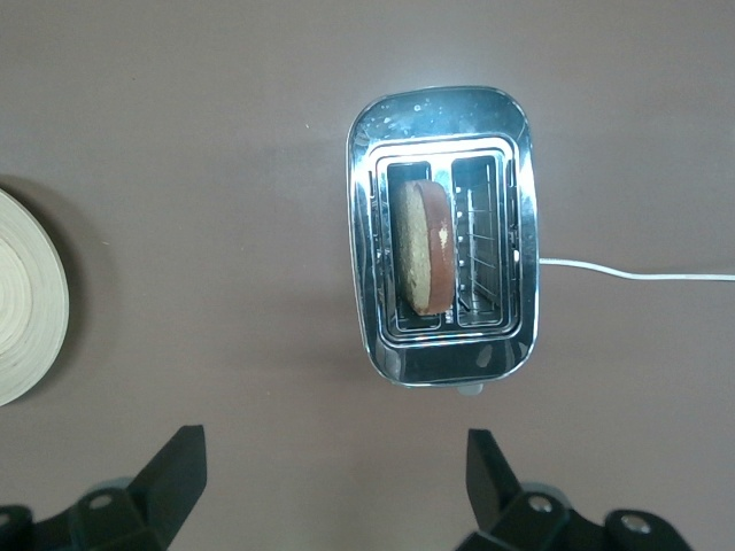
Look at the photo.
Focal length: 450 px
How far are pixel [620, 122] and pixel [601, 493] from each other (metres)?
I get 0.480 m.
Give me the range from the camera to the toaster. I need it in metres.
Estimated at 0.353 m.
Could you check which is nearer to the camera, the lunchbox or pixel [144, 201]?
I can't tell, because I don't see any lunchbox.
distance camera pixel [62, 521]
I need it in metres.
Roughly 0.104 m.
